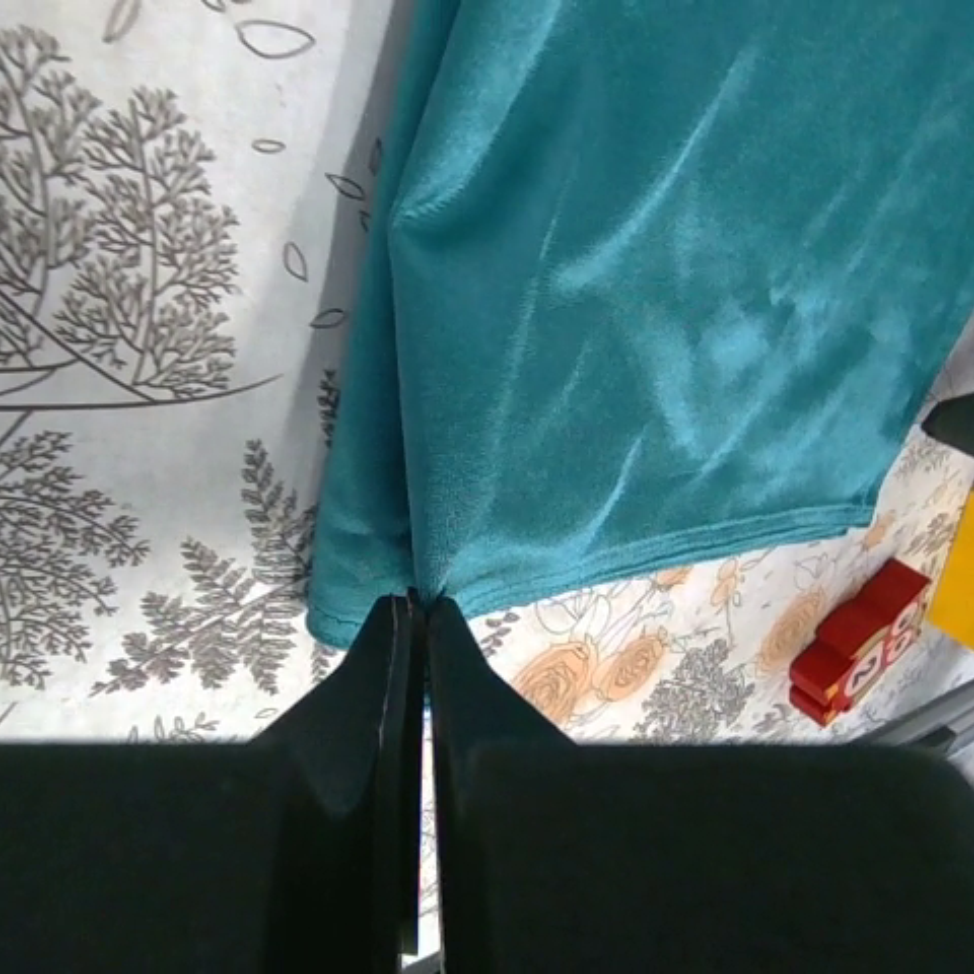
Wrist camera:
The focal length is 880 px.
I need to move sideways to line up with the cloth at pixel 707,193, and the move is 2.4 inches to the right.
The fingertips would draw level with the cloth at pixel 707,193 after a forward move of 3.4 inches.
